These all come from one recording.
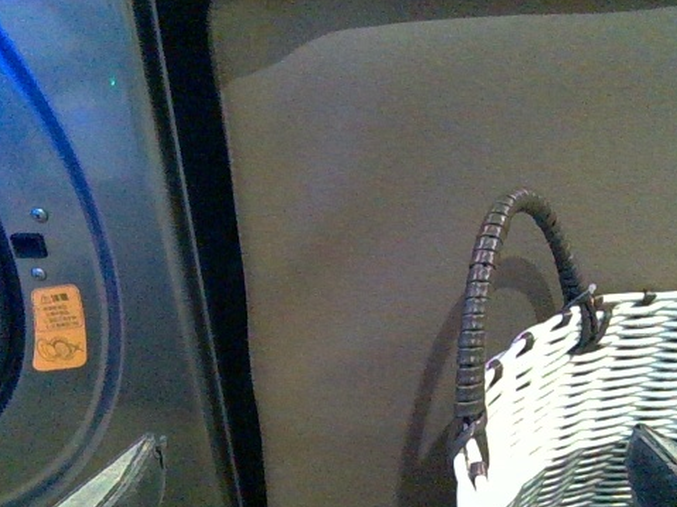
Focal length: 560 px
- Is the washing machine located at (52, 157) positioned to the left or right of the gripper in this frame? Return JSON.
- {"estimate": "left"}
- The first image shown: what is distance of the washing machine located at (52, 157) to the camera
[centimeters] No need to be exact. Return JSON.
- {"estimate_cm": 30}
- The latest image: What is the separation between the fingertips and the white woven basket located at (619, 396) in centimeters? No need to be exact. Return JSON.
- {"estimate_cm": 33}
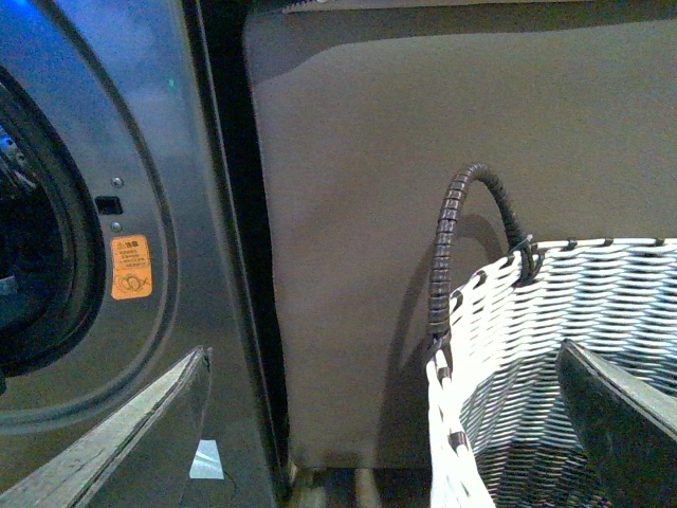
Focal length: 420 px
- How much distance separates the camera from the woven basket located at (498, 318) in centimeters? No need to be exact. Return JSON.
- {"estimate_cm": 34}
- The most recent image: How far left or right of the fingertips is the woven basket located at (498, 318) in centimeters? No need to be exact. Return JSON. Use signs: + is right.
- {"right_cm": 12}
